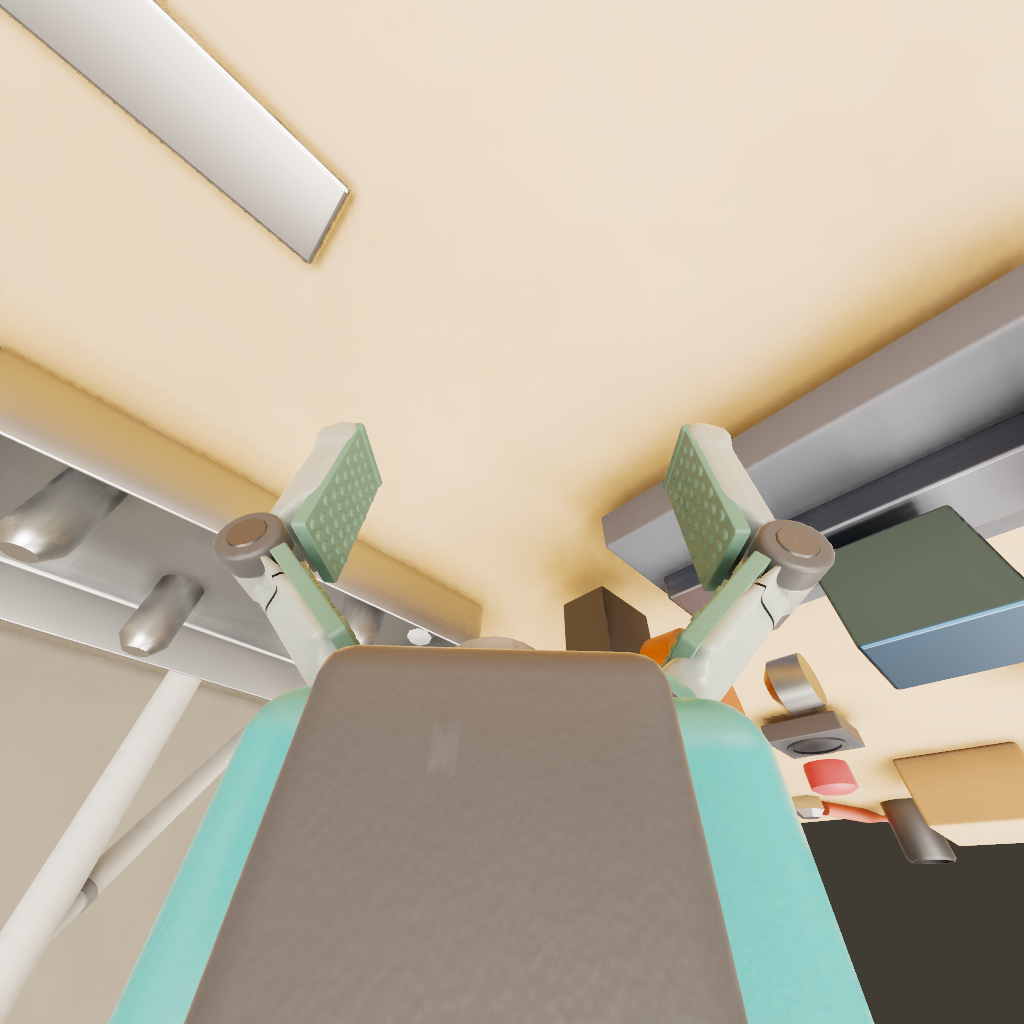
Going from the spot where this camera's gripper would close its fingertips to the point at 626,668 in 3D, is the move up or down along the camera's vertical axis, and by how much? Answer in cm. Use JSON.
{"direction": "down", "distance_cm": 3.2}

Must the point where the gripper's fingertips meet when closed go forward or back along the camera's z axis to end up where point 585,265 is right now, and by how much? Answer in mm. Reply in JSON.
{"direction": "forward", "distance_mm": 56}

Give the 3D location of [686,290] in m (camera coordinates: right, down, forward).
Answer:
(0.083, -0.105, 0.197)

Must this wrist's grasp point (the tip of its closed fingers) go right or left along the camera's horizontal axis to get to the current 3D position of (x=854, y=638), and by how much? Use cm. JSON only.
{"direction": "right", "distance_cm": 15.0}

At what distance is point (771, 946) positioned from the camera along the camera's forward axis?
3.8 cm

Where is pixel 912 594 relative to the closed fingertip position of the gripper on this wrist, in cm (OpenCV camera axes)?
(16.9, 5.4, 4.2)

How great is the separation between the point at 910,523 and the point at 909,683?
0.080 m

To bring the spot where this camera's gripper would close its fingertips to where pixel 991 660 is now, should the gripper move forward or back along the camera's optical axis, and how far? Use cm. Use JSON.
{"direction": "forward", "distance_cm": 4.8}

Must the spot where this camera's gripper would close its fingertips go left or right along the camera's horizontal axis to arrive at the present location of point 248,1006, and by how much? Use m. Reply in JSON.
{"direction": "left", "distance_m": 0.017}

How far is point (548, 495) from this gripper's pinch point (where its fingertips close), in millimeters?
160

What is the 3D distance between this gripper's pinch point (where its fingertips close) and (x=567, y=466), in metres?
0.143

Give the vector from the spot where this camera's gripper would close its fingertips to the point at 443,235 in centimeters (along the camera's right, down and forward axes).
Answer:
(-3.3, -10.5, 5.0)

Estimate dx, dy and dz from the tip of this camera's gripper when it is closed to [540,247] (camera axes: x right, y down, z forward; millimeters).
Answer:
(10, -100, 52)

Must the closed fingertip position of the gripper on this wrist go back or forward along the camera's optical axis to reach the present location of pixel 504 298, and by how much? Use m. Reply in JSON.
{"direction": "forward", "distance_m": 0.067}

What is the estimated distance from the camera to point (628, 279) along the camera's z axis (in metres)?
0.194

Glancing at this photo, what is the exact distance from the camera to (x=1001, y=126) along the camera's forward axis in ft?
0.504

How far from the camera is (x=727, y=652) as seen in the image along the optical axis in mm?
79

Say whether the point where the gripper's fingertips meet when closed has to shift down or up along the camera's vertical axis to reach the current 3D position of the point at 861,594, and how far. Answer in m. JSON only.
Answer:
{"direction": "down", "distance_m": 0.057}

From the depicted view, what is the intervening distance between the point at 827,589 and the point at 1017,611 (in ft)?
0.192

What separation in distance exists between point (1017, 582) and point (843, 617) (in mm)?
56
